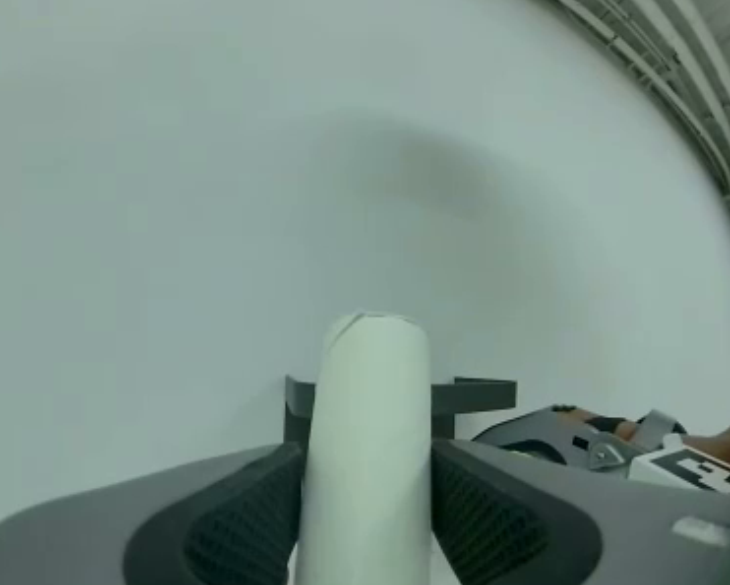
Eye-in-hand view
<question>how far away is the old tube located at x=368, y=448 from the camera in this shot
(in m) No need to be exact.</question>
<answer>0.08 meters</answer>
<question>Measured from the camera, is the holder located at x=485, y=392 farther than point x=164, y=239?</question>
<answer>No</answer>
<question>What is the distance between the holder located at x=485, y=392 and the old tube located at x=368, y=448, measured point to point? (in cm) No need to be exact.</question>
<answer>14 centimeters</answer>
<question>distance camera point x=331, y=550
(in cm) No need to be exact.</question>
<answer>7 centimeters</answer>
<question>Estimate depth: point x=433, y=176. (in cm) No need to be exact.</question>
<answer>33 centimeters</answer>
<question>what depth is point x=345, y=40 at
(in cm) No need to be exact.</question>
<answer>34 centimeters</answer>
